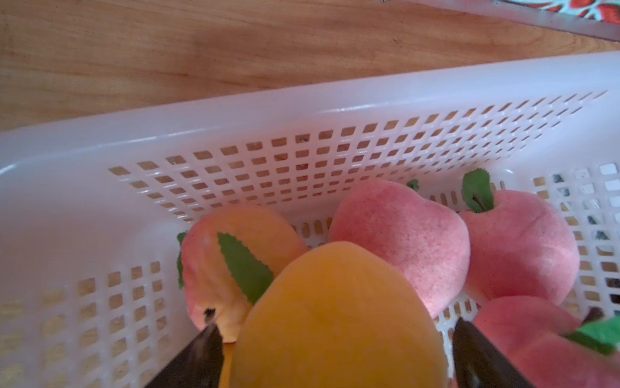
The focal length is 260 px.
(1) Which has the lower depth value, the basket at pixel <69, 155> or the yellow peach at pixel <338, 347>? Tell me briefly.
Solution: Going with the yellow peach.
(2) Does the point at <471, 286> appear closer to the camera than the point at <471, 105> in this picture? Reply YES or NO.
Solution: NO
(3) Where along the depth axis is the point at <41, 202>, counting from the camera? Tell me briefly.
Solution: 0.099 metres, roughly.
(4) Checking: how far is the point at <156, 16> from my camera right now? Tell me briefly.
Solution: About 0.213 metres from the camera.
